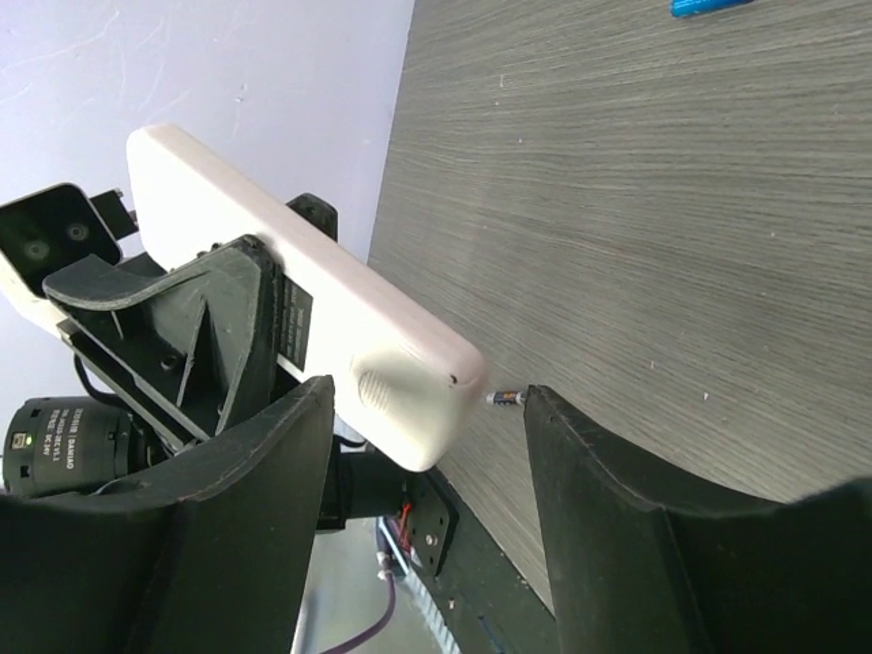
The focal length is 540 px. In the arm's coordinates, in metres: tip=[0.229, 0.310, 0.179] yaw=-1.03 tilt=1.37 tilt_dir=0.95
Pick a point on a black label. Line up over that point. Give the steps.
Black label: at (297, 300)
Where the gripper would land: (428, 390)
Error right in the picture ≈ -0.008 m
Error up in the picture ≈ 0.023 m
Picture right, in the arm's axes = (cos(yaw), sin(yaw)) = (cos(-1.03), sin(-1.03)) = (0.515, -0.857)
Picture up, in the arm's axes = (-sin(yaw), cos(yaw)) = (0.857, 0.515)
Move = error right × picture right + error up × picture up = -0.008 × (0.515, -0.857) + 0.023 × (0.857, 0.515) = (0.016, 0.019) m
Target = tip + move = (0.229, 0.310) + (0.016, 0.019) = (0.245, 0.329) m
Distance to move = √(0.016² + 0.019²) = 0.025 m
Lined up before moving (within 0.02 m)? 0.025 ≥ 0.02, so no
